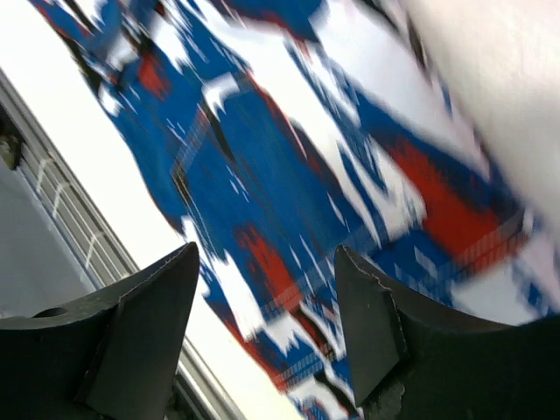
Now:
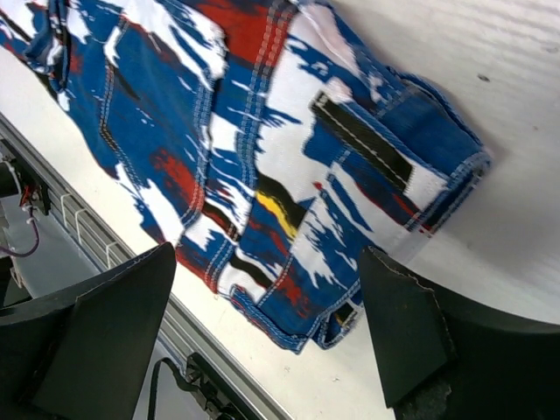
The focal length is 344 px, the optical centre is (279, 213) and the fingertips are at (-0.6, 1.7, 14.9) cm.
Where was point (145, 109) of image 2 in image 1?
[241, 177]
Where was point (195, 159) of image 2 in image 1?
[303, 266]
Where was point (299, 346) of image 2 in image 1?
out of view
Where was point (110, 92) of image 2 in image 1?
[200, 141]
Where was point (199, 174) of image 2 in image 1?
[305, 282]
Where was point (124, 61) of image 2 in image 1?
[230, 118]
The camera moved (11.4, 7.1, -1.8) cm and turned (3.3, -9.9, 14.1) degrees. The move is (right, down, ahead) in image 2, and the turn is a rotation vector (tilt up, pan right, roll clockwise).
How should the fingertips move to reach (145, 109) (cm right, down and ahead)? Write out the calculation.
In image 1: (241, 177)
Lens distortion: small
With the camera's turn undone = (241, 177) rotated by (-3.3, 9.9, -14.1) degrees = (295, 200)
Parallax in x = 295 - 145 = 150 px
Pixels from centre = 295 - 279 = 16 px
Depth = (focal length · move right - pixels from centre · move ahead) / parallax = (344 · 11.4 - 16 · (-1.8)) / 150 = (3921.6 - (-28.8)) / 150 = 3950.4 / 150 = 26.3 cm
Right of the camera ≈ -10.4 cm
Down from the camera ≈ -8.0 cm
Offset = (right, down, depth) - fingertips = (-10.4, -8.0, 26.3) - (-0.6, 1.7, 14.9) = (-9.8, -9.7, 11.4) cm
Between the fingers? no
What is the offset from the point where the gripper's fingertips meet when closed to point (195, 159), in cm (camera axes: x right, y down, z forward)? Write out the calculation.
In image 1: (303, 266)
Lens distortion: small
With the camera's turn undone = (303, 266) rotated by (-3.3, 9.9, -14.1) degrees = (379, 273)
Parallax in x = 379 - 195 = 184 px
Pixels from centre = 379 - 279 = 100 px
Depth = (focal length · move right - pixels from centre · move ahead) / parallax = (344 · 11.4 - 100 · (-1.8)) / 184 = (3921.6 - (-180)) / 184 = 4101.6 / 184 = 22.3 cm
Right of the camera = (x - centre x) · depth / focal length = (195 - 279) · 22.3 / 344 = -5.4 cm
Down from the camera = (y - centre y) · depth / focal length = (159 - 213) · 22.3 / 344 = -3.5 cm
Offset = (right, down, depth) - fingertips = (-5.4, -3.5, 22.3) - (-0.6, 1.7, 14.9) = (-4.8, -5.2, 7.4) cm
Between the fingers? no
